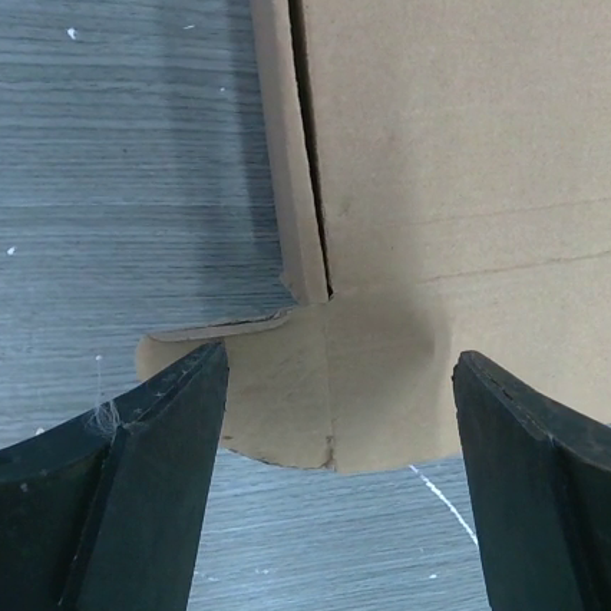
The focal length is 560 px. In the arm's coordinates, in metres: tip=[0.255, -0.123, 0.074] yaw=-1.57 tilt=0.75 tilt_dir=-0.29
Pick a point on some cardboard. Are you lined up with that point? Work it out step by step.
Cardboard: pixel (554, 161)
Going straight down, the gripper lands at: (331, 349)
Error right in the picture ≈ 0.063 m
Error up in the picture ≈ 0.051 m
Picture right, in the arm's axes = (cos(yaw), sin(yaw)) = (cos(-1.57), sin(-1.57)) = (0.001, -1.000)
Picture up, in the arm's axes = (-sin(yaw), cos(yaw)) = (1.000, 0.001)
Move = error right × picture right + error up × picture up = 0.063 × (0.001, -1.000) + 0.051 × (1.000, 0.001) = (0.051, -0.063) m
Target = tip + move = (0.255, -0.123) + (0.051, -0.063) = (0.306, -0.186) m
Distance to move = √(0.051² + (-0.063)²) = 0.081 m
Lined up (within 0.02 m)? 0.081 ≥ 0.02, so no
